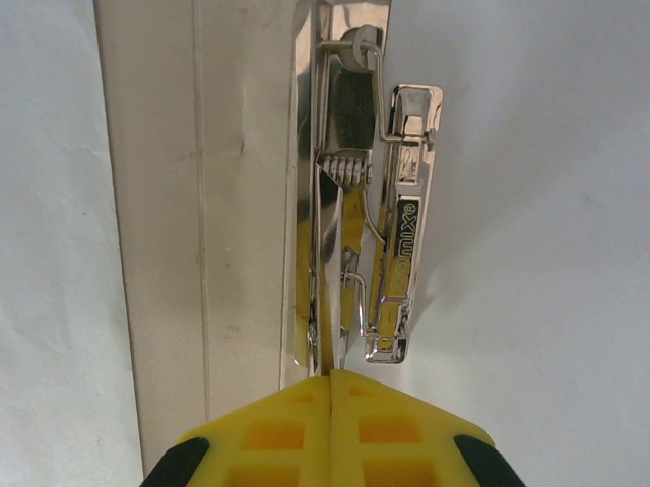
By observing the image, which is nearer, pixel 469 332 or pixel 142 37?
pixel 142 37

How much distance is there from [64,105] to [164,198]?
2.7 cm

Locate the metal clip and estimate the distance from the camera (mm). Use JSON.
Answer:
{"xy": [401, 203], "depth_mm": 86}

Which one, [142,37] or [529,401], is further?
[529,401]

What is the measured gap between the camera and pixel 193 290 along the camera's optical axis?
0.096m

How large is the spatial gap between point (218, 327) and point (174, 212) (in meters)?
0.031

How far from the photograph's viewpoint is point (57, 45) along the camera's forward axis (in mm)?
78

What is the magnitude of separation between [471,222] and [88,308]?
0.312 ft

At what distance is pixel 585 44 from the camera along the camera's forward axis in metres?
0.083

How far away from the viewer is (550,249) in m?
0.098

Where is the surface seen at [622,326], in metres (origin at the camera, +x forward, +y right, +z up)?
(0.107, 0.081, -0.022)

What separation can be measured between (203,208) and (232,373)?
0.147ft

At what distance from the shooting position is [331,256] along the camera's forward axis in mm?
86

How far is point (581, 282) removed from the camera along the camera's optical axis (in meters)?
0.102

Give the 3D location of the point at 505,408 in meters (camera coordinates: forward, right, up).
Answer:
(0.114, 0.052, -0.048)

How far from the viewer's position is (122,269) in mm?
93

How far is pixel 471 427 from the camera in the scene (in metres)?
0.066

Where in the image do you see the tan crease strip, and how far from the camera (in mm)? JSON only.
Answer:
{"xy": [163, 254], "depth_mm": 93}
